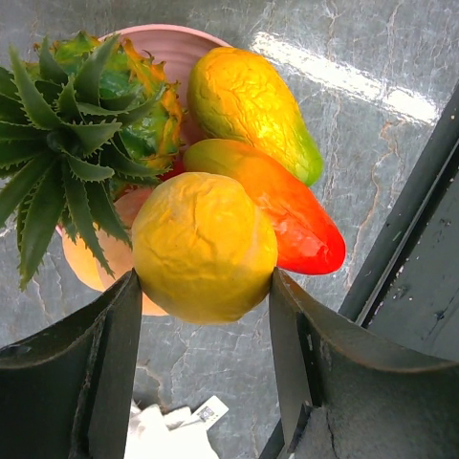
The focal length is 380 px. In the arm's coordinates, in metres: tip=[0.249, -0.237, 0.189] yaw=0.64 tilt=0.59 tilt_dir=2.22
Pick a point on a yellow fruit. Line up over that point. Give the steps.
Yellow fruit: pixel (204, 243)
Going straight down, the gripper lands at: (206, 277)
Offset right in the image ≈ 0.000 m
Offset up in the image ≈ 0.020 m
Image right, in the arm's axes = (cos(yaw), sin(yaw)) = (cos(0.64), sin(0.64)) = (0.802, 0.597)
Image up, in the arm's axes = (-sin(yaw), cos(yaw)) = (-0.597, 0.802)
Move = offset right × image right + offset up × image up = 0.000 × (0.802, 0.597) + 0.020 × (-0.597, 0.802) = (-0.012, 0.016) m
New position = tip + move = (0.249, -0.237) + (-0.012, 0.016) = (0.237, -0.221) m
Length of the move = √((-0.012)² + 0.016²) = 0.02000 m
Lined up to begin with (within 0.02 m)? 0.02000 ≥ 0.02, so no
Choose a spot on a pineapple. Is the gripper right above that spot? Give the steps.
Pineapple: pixel (78, 124)
Going straight down, the gripper lands at: (206, 277)
Offset right in the image ≈ -0.052 m
Offset up in the image ≈ 0.059 m
Image right, in the arm's axes = (cos(yaw), sin(yaw)) = (cos(0.64), sin(0.64)) = (0.802, 0.597)
Image up, in the arm's axes = (-sin(yaw), cos(yaw)) = (-0.597, 0.802)
Move = offset right × image right + offset up × image up = -0.052 × (0.802, 0.597) + 0.059 × (-0.597, 0.802) = (-0.077, 0.016) m
New position = tip + move = (0.249, -0.237) + (-0.077, 0.016) = (0.172, -0.221) m
Length of the move = √((-0.077)² + 0.016²) = 0.079 m
Lined up (within 0.02 m)? 0.079 ≥ 0.02, so no
